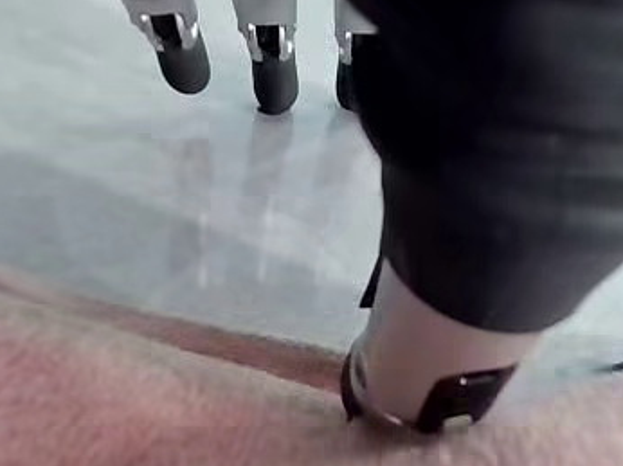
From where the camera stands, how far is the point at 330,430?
110 mm

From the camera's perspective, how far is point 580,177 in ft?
0.196

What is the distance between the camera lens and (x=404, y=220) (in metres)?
0.073

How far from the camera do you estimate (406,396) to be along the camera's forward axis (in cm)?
10.2

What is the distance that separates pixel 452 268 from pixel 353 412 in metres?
0.050

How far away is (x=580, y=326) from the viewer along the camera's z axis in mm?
124

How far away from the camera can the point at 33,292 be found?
0.124 m

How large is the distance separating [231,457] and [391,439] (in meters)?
0.031

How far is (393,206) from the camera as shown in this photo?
0.073 m

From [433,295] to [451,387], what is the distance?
0.024 meters

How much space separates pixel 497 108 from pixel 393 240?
27 mm

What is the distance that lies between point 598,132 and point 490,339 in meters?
0.038

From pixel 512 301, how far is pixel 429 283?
0.038 ft

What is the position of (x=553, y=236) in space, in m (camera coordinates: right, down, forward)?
(0.029, 0.000, 0.064)

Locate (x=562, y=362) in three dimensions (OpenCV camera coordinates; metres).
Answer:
(0.056, 0.029, 0.122)

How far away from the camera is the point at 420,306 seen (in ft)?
0.272

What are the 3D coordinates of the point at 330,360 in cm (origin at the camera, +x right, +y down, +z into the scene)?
(0.4, 2.7, 11.9)

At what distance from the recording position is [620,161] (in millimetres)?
59
